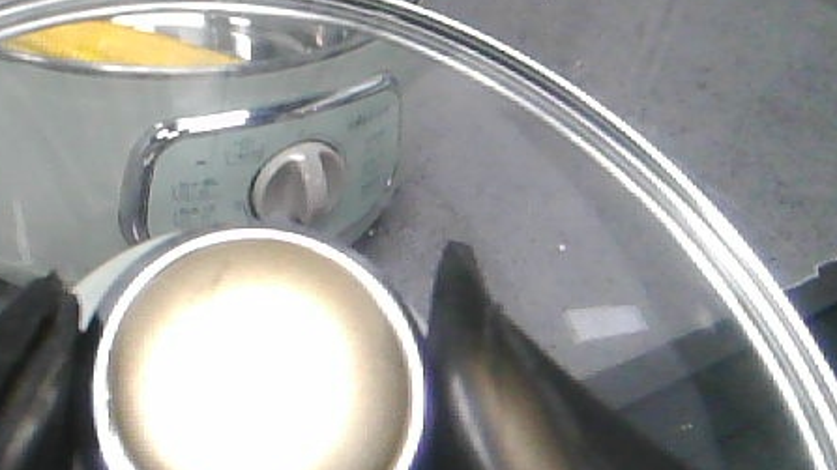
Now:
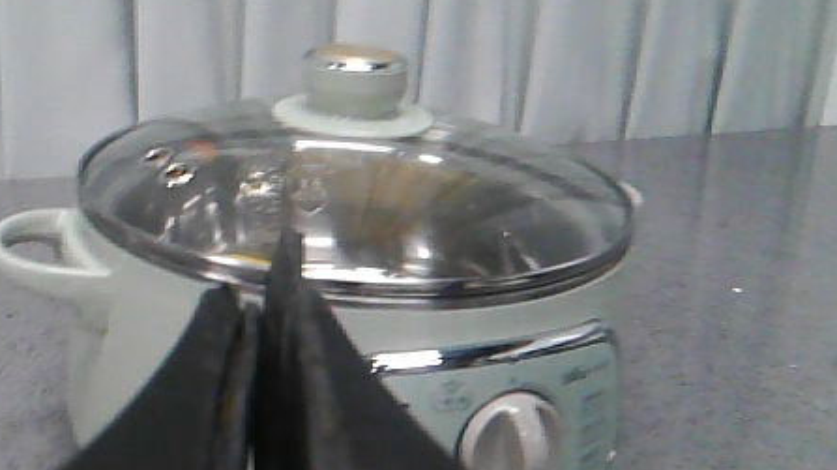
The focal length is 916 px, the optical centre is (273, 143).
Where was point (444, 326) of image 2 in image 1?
[242, 90]
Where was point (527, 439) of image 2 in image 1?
[310, 181]
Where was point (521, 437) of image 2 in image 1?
[305, 180]
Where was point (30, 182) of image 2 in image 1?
out of view
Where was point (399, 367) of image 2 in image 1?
[198, 131]
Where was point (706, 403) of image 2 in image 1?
[497, 108]
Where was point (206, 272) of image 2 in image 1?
[3, 47]
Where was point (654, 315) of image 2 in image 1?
[466, 23]
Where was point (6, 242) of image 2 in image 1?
out of view
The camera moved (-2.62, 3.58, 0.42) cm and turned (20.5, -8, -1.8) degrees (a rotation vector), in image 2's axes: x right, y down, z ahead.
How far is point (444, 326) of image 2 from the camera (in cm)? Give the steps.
In image 1: (242, 90)
Lens distortion: small
Without the rotation = (242, 90) rotated by (-20.5, 8, 1.8) degrees = (370, 429)
Shift in y = 429 - 326 = 103 px
Pixels from centre = 429 - 143 = 286 px
Depth = (focal length * move down - pixels from centre * move ahead) / shift = (916 * 3.58 - 286 * 0.42) / 103 = (3279.28 - 120.12) / 103 = 3159.16 / 103 = 30.7 cm
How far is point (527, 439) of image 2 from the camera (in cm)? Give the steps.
In image 1: (310, 181)
Lens distortion: small
Without the rotation = (310, 181) rotated by (-20.5, 8, 1.8) degrees = (443, 537)
Shift in y = 537 - 439 = 98 px
Pixels from centre = 537 - 143 = 394 px
Depth = (focal length * move down - pixels from centre * move ahead) / shift = (916 * 3.58 - 394 * 0.42) / 98 = (3279.28 - 165.48) / 98 = 3113.8 / 98 = 31.8 cm
